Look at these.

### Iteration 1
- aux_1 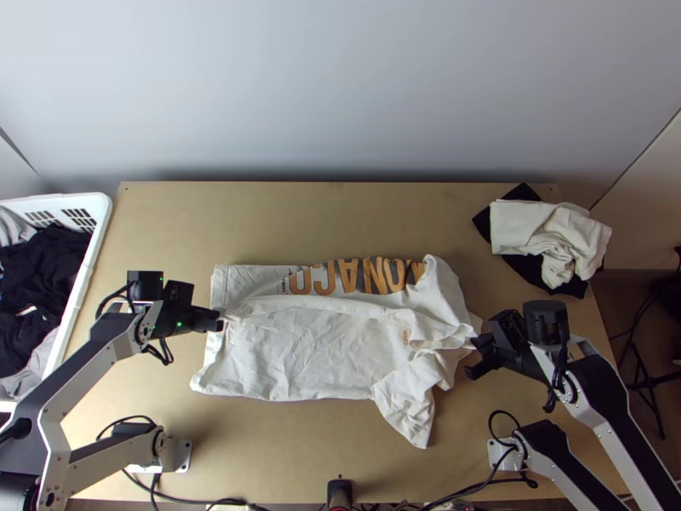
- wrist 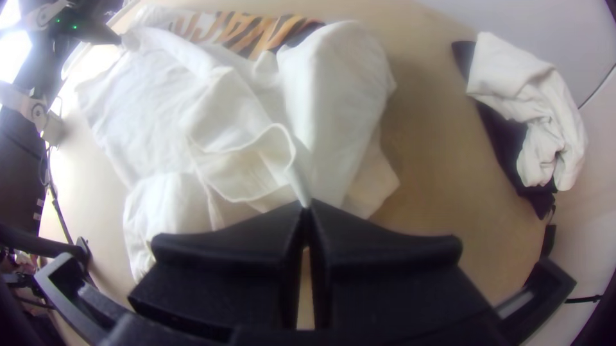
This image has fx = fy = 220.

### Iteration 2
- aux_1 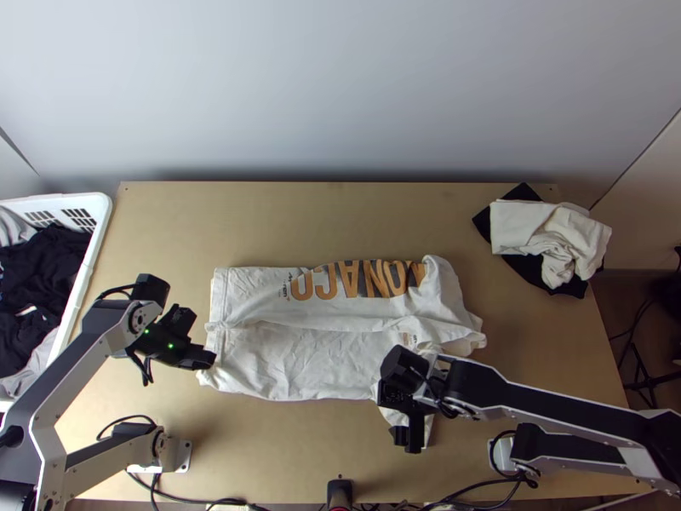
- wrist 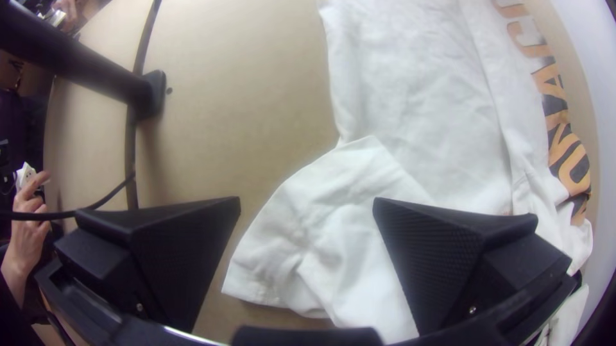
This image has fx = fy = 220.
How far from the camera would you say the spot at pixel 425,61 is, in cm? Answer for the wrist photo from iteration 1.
About 28 cm

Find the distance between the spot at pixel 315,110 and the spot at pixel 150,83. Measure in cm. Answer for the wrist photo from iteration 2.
About 16 cm

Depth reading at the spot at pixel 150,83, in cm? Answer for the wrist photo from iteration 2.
About 16 cm

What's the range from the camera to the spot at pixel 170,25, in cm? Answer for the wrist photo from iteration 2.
About 18 cm

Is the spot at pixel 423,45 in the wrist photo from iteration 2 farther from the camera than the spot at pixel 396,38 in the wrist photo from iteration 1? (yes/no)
No

